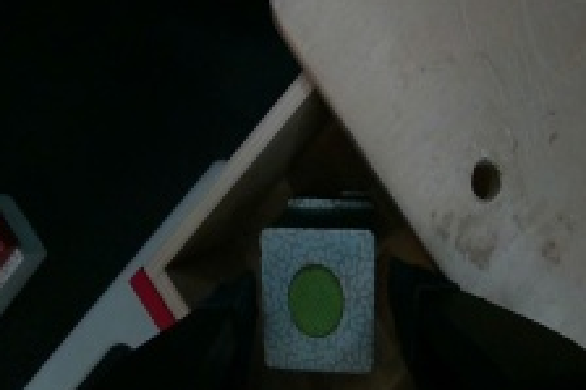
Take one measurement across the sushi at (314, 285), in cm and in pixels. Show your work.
Actual size ≈ 3.6 cm
Opposite edges: (262, 285), (372, 285)
Size in the image = 372 − 262 = 110 px
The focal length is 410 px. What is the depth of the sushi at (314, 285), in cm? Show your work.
Distance from the camera = focal length × actual size / size in the image = 410 × 3.6 / 110 = 13.4 cm
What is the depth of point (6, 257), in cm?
21.9
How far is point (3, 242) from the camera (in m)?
0.215
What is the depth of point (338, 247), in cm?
13.1
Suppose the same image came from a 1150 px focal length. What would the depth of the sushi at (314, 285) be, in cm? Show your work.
Distance from the camera = focal length × actual size / size in the image = 1150 × 3.6 / 110 = 37.6 cm
